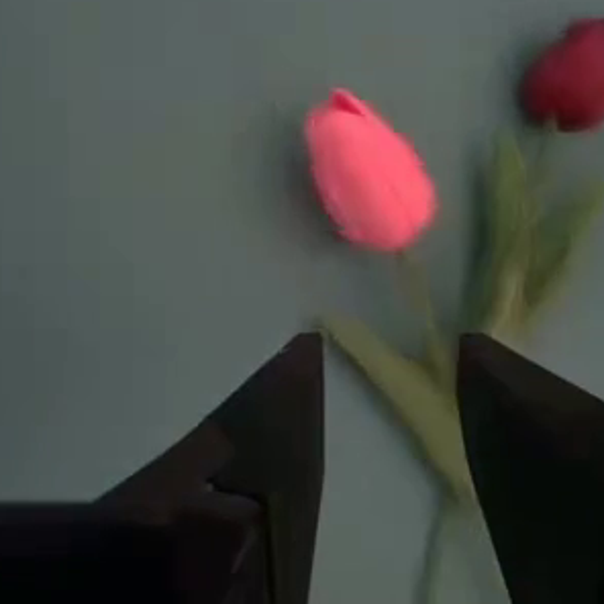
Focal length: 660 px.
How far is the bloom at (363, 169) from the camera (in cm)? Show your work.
Real size ≈ 4.8 cm
Endpoints: (320, 105), (411, 241)
Size in pixels = √((411 − 320)² + (241 − 105)²) = 164 px
Distance = focal length × real size / size in pixels = 660 × 4.8 / 164 = 19.3 cm
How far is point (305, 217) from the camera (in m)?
0.20
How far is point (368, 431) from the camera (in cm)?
21.9
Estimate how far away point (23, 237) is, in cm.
15.7
